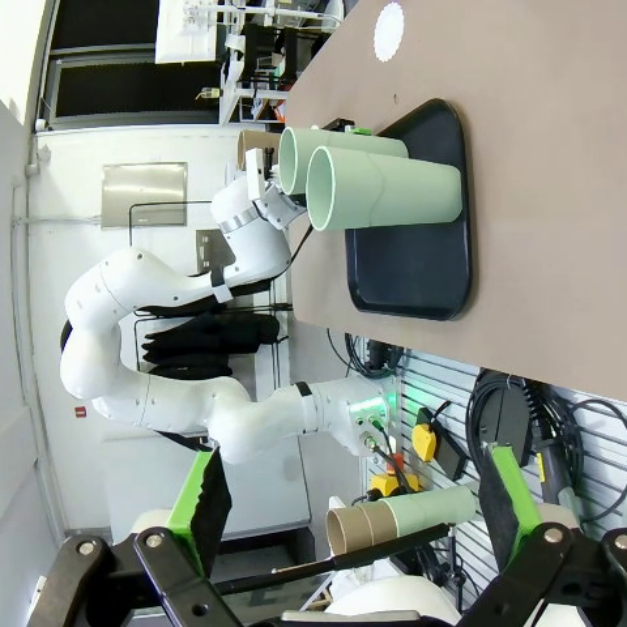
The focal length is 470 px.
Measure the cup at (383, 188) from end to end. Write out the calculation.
Real size ≈ 17.1 cm
Edges: (306, 188), (461, 188)
Size in pixels = 461 − 306 = 155 px
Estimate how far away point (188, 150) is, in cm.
388.1
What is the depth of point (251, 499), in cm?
452.0
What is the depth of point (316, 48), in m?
2.798
